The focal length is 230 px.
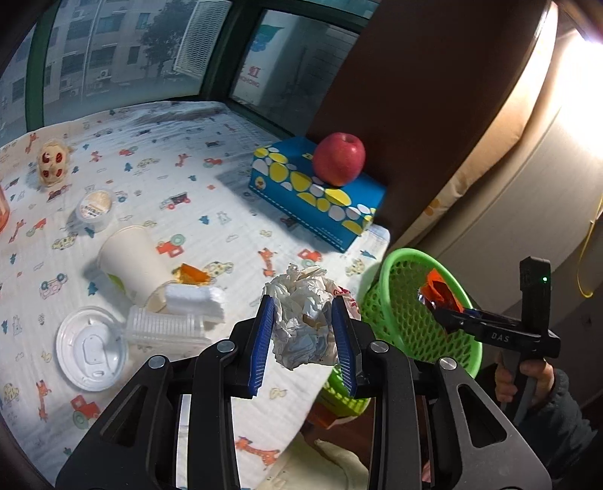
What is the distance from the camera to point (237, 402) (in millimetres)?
188

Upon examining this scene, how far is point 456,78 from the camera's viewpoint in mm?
273

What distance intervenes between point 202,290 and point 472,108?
0.504 m

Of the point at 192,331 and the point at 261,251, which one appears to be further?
the point at 261,251

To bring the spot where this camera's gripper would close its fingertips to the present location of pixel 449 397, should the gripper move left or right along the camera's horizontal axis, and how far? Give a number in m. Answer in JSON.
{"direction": "right", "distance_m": 0.042}

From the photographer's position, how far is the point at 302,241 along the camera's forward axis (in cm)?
38.1

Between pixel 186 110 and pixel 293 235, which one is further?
pixel 186 110

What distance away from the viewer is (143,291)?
0.183 metres

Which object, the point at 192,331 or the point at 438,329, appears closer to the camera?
the point at 192,331

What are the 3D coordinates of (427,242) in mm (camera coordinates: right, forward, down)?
(506, 851, -4)

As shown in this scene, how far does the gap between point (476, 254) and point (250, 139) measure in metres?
0.769

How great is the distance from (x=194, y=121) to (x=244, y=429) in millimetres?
688

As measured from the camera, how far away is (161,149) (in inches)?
15.87

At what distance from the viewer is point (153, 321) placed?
166 millimetres

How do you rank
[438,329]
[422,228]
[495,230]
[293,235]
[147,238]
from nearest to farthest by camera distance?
[147,238]
[293,235]
[438,329]
[495,230]
[422,228]

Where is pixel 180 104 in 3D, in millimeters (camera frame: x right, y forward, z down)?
(-375, 543, -423)

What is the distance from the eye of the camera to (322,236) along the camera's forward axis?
1.318ft

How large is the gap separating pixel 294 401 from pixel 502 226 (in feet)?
2.355

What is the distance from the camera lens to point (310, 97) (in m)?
1.033

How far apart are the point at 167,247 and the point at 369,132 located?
41.2cm

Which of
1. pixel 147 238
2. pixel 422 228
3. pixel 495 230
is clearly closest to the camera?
pixel 147 238

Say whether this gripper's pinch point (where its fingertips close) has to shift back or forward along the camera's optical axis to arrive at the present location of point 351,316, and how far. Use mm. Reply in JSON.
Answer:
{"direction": "back", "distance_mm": 27}

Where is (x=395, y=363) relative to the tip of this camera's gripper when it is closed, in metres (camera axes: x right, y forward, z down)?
(0.030, -0.066, 0.005)

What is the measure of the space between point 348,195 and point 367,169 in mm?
135

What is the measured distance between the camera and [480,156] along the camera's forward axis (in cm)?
52.4

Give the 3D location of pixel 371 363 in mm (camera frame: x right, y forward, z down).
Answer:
(23, 71, 42)

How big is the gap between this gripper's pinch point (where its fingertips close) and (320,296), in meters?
0.014
